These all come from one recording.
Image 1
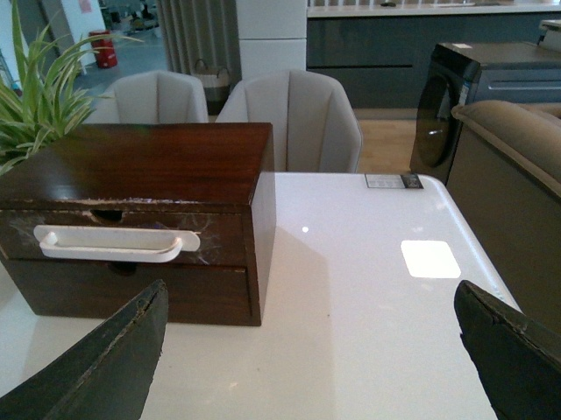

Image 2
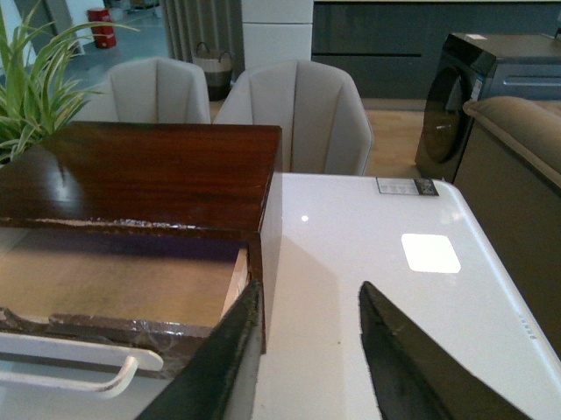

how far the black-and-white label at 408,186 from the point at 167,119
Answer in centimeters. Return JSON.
{"answer_cm": 78.8}
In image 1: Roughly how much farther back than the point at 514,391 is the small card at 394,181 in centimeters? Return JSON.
{"answer_cm": 80.1}
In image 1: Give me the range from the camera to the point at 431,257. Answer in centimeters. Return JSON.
{"answer_cm": 64.3}
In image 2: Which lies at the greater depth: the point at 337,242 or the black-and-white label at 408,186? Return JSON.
{"answer": "black-and-white label at 408,186"}
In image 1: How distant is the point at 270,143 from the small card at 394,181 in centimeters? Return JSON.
{"answer_cm": 44.5}
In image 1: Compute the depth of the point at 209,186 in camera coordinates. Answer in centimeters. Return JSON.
{"answer_cm": 41.4}
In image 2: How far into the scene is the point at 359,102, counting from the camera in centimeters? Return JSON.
{"answer_cm": 106.7}
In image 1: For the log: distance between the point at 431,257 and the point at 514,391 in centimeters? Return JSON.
{"answer_cm": 61.0}
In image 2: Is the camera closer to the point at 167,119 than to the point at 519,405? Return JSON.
{"answer": false}
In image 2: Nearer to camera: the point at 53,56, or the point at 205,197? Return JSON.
{"answer": "point at 205,197"}
